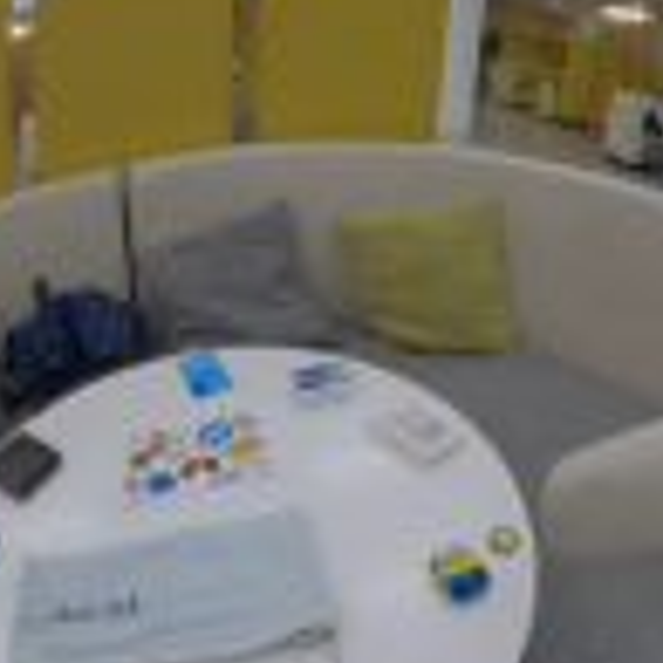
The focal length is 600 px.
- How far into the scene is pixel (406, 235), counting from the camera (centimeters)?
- around 150 cm
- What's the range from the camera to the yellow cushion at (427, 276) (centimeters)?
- around 149 cm
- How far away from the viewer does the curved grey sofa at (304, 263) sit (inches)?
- around 65 in
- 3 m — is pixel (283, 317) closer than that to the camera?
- yes
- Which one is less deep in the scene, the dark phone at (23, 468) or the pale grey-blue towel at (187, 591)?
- the pale grey-blue towel
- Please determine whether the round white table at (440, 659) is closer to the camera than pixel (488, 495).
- yes
